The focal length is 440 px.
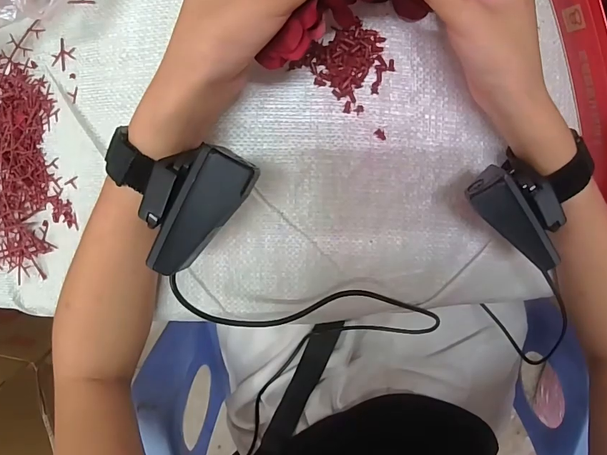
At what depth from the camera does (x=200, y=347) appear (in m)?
0.499

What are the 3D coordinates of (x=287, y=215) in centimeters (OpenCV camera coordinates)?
(-1.1, -0.8, 30.0)

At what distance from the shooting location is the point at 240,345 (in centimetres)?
43.7

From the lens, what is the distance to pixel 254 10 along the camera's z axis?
18.7 centimetres

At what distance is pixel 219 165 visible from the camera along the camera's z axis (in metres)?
0.206

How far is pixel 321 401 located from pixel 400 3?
1.203 feet

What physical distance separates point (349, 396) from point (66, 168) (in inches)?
13.28

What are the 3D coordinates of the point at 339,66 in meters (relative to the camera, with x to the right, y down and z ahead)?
(0.023, -0.104, 0.271)

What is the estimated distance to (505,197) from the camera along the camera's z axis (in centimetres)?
23.0

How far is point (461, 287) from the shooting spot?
0.309 meters

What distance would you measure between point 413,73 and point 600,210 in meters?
0.157

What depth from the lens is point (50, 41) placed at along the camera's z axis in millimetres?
268

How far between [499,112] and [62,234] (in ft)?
1.024

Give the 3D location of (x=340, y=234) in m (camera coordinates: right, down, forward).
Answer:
(0.025, 0.005, 0.303)

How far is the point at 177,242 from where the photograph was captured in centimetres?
21.5

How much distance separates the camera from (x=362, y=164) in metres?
0.293
